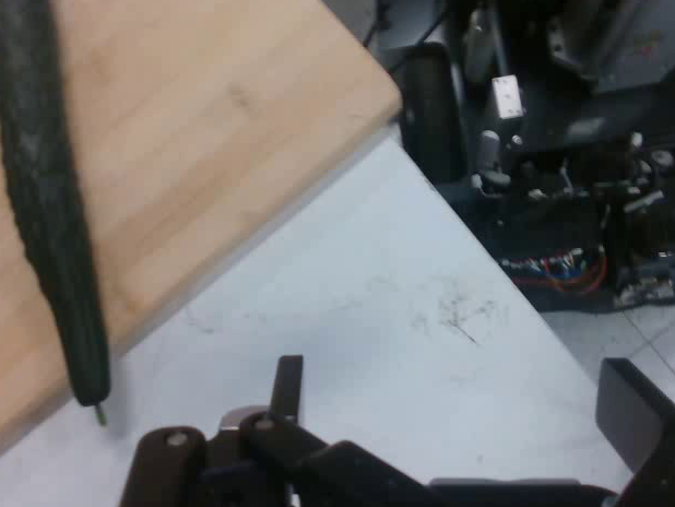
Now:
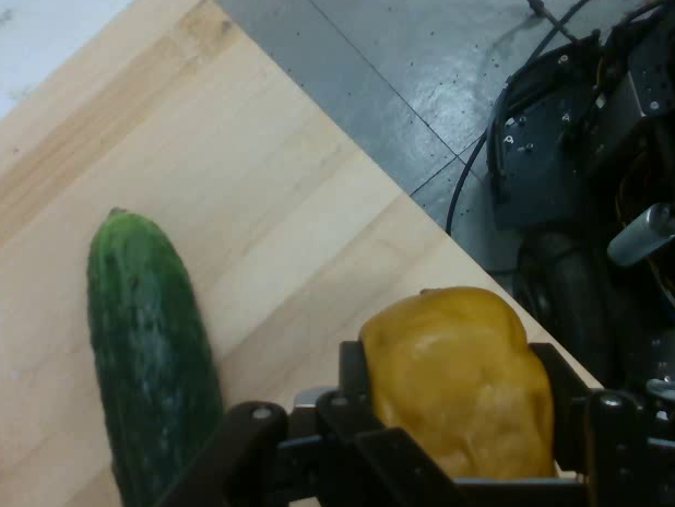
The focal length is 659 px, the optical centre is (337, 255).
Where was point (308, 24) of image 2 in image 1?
out of view
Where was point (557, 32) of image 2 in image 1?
out of view
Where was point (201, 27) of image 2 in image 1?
out of view
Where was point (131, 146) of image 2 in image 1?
out of view
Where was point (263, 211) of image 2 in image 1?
out of view
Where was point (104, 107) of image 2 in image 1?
out of view
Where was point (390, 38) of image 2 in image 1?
out of view
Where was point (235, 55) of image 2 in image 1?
out of view
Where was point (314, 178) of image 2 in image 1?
out of view
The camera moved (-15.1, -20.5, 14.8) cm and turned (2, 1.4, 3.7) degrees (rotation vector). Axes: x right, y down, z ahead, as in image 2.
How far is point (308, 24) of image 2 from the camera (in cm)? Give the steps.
Same point in image 1: out of view, so can't triangulate
Depth ~ 107.1 cm
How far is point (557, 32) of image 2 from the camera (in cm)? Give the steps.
Same point in image 1: out of view, so can't triangulate
Depth ~ 102.7 cm
